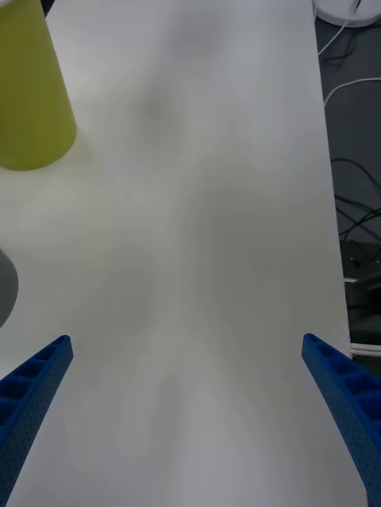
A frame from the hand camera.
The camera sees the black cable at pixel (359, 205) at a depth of 139.4 cm.
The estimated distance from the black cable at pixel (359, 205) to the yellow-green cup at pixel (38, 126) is 136.4 cm.
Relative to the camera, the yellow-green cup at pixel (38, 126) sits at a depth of 44.9 cm.
